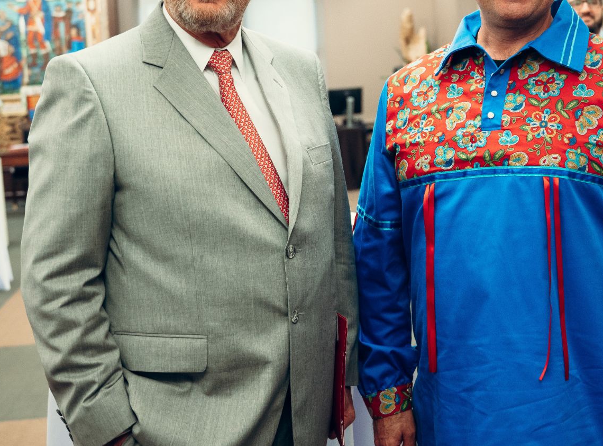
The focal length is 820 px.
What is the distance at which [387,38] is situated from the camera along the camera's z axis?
12515mm

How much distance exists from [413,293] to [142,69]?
63 cm

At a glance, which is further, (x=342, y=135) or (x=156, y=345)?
(x=342, y=135)

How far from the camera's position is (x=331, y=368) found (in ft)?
5.03

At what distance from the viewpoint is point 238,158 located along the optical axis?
1380 mm

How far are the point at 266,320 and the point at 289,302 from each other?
0.05 m

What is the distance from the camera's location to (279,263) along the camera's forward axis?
140 cm

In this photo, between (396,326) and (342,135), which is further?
(342,135)

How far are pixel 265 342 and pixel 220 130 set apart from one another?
37cm

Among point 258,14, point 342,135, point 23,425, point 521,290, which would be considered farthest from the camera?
point 258,14

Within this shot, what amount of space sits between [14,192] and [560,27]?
10.5 metres

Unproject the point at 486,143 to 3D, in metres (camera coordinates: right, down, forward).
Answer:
(0.31, -0.13, 1.36)

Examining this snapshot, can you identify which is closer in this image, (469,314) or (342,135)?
(469,314)

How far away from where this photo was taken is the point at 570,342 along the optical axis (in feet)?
4.40

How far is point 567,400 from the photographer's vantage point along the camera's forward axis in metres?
1.34

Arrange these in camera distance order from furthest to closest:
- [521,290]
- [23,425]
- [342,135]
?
[342,135]
[23,425]
[521,290]

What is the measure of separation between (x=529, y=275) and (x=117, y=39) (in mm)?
824

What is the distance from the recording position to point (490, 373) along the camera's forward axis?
54.1 inches

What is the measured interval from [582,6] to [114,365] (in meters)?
3.18

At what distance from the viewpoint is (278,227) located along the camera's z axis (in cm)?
141

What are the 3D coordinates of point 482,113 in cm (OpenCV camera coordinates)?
(31, -19, 138)

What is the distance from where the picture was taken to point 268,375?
4.59ft

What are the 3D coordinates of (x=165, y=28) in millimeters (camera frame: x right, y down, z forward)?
(-246, -351, 1464)
